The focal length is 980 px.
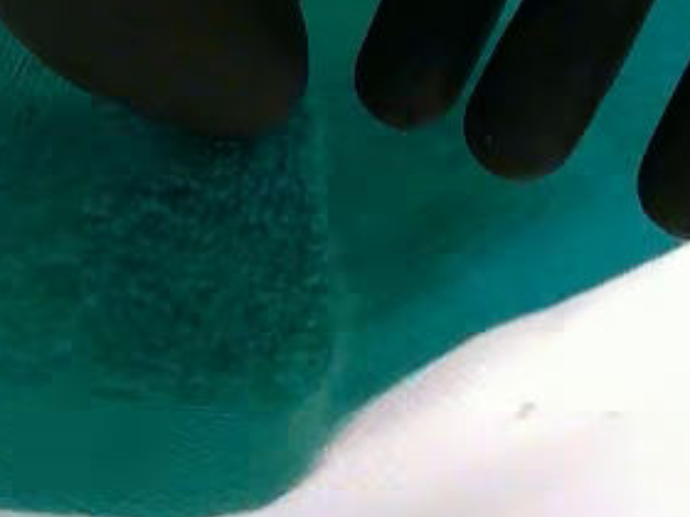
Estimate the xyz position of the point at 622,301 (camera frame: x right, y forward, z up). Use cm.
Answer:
(7.1, 24.6, -1.1)

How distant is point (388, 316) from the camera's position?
0.699 ft

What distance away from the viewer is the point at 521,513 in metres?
0.227

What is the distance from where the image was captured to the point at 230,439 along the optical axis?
0.191 metres

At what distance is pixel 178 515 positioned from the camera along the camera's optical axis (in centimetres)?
18.8

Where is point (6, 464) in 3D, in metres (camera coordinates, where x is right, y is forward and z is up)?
(-0.059, 0.174, -0.036)

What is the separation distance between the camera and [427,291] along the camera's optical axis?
218 mm

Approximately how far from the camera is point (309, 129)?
0.206 meters

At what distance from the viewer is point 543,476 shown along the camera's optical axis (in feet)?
0.757

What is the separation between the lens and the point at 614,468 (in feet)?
0.792

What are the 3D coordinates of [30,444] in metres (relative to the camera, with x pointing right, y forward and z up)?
(-0.055, 0.176, -0.033)

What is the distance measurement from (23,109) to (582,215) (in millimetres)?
135

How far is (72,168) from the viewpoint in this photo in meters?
0.182
